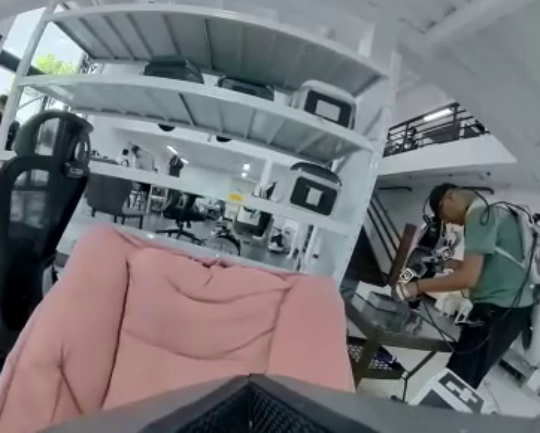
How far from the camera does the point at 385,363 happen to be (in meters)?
1.095

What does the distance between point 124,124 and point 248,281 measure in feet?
22.254

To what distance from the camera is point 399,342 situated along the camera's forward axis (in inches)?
35.19

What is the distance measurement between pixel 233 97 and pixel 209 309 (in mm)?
857

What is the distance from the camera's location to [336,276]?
3.546 ft

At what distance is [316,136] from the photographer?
1.151 meters

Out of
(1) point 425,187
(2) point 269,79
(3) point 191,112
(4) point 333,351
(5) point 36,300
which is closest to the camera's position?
(4) point 333,351

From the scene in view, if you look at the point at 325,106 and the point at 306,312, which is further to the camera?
the point at 325,106

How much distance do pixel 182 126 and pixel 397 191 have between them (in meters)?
5.187

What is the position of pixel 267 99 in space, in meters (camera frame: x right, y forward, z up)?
(-0.003, 1.150, 0.614)

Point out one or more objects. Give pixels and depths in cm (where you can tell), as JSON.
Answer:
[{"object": "black office chair", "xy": [15, 247]}, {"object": "pink chair", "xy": [194, 323], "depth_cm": 42.4}]

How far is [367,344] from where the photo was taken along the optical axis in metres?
0.955

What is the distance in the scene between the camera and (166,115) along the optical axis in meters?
1.340

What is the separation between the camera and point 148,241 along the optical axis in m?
0.490

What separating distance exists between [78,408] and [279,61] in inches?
64.55

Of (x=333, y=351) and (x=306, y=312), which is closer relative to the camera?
(x=333, y=351)

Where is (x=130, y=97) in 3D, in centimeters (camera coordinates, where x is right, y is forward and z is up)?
(-73.2, 106.0, 68.1)

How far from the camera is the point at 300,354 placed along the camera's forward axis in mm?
423
